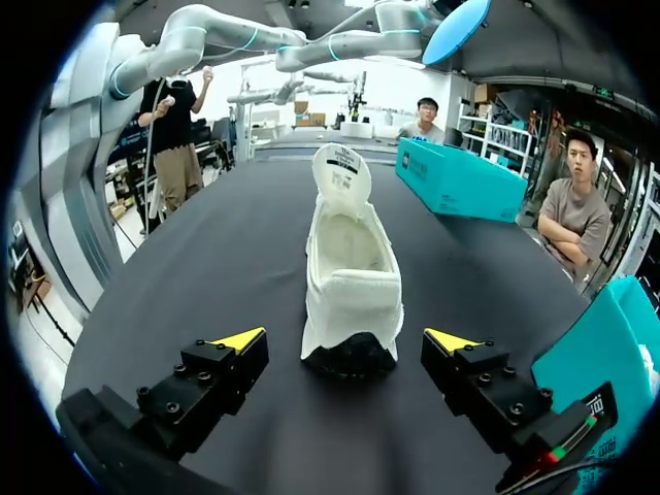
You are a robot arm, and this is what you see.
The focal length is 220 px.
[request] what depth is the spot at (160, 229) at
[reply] 358 millimetres.
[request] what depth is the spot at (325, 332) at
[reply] 146 millimetres.
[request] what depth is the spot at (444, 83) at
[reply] 3350 millimetres.
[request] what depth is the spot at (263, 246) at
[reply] 329 millimetres.
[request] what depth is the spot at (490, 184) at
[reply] 433 millimetres.
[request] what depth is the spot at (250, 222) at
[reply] 391 millimetres.
